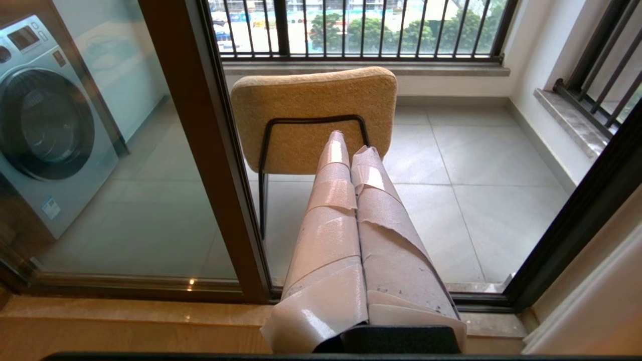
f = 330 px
**Camera distance of the chair at column 313, row 113?**
Along the camera's viewing axis, the chair at column 313, row 113 is 1.1 m out.

**How far from the camera would you say the spot at pixel column 597, row 132 is?**
The spot at pixel column 597, row 132 has a depth from the camera of 1.6 m.

**Please report the distance between the lens and the spot at pixel column 359, row 102.**
Looking through the camera, the spot at pixel column 359, row 102 is about 1.1 m away.

**How distant is the chair at column 313, row 113 from the spot at pixel column 597, row 132?**
The distance of the spot at pixel column 597, row 132 from the chair at column 313, row 113 is about 1.5 m.

**How much extra distance from the camera does the spot at pixel column 299, row 19 have compared with the spot at pixel column 152, row 191?**
The spot at pixel column 299, row 19 sits deeper in the scene than the spot at pixel column 152, row 191, by 1.3 m.

**Estimate depth: the spot at pixel column 126, row 86.**
As far as I can tell, the spot at pixel column 126, row 86 is 0.7 m from the camera.

**does the camera sit more than 3 m from the spot at pixel column 190, row 284**
no

**Depth estimate for the spot at pixel column 38, row 309, please.**
The image puts the spot at pixel column 38, row 309 at a depth of 1.3 m.

